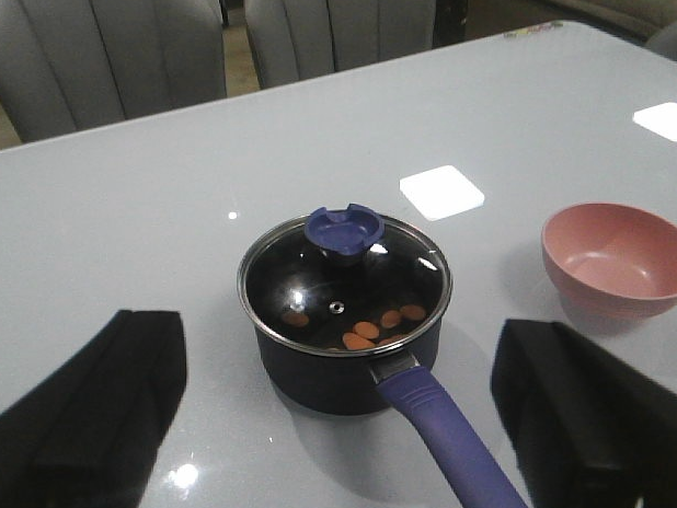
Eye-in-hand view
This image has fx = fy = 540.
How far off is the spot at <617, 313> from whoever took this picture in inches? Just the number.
18.3

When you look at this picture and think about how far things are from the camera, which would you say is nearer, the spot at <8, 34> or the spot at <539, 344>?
spot at <539, 344>

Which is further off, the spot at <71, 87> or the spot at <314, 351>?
spot at <71, 87>

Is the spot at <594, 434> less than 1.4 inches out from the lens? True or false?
False.

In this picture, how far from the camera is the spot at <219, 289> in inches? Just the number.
21.5

